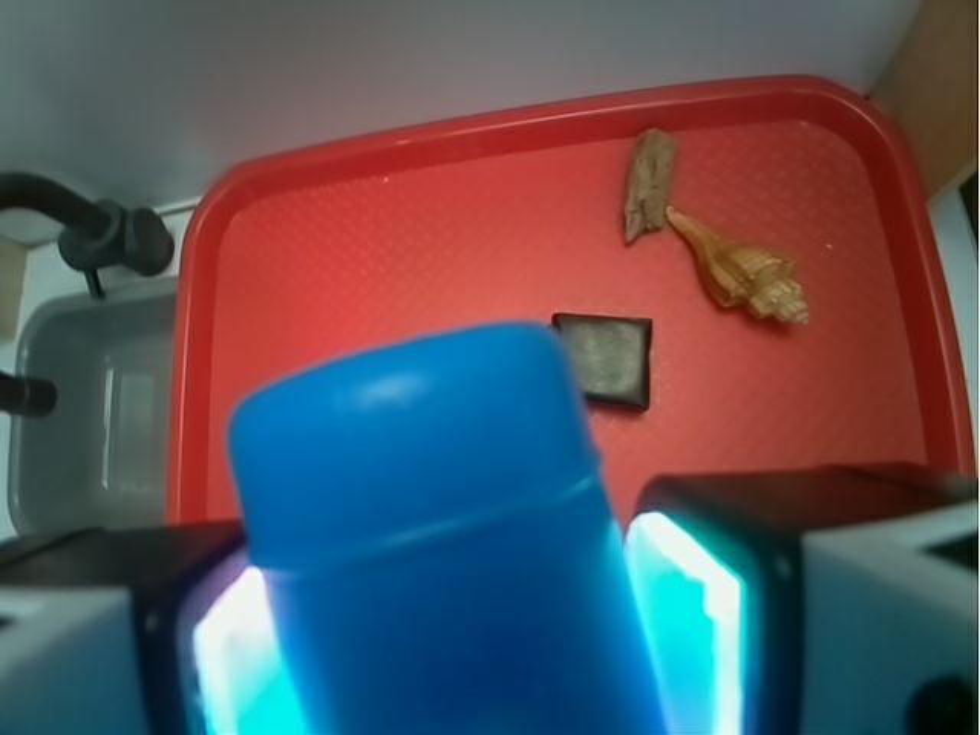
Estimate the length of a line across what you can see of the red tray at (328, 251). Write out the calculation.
True span ≈ 41.4 cm
Edge pixels: (175, 365), (937, 264)
Span in the image = √((937 − 175)² + (365 − 264)²) = 769 px
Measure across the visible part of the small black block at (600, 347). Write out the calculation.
True span ≈ 4.3 cm
Edge pixels: (598, 401), (602, 315)
Span in the image = √((602 − 598)² + (401 − 315)²) = 86 px
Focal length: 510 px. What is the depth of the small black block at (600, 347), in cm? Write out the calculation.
Distance = focal length × true span ÷ span in the image = 510 × 4.3 ÷ 86 = 25.5 cm
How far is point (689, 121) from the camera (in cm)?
27.4
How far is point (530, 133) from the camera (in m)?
0.285
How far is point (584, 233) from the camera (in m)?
0.280
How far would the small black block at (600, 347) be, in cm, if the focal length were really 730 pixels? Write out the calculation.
Distance = focal length × true span ÷ span in the image = 730 × 4.3 ÷ 86 = 36.5 cm
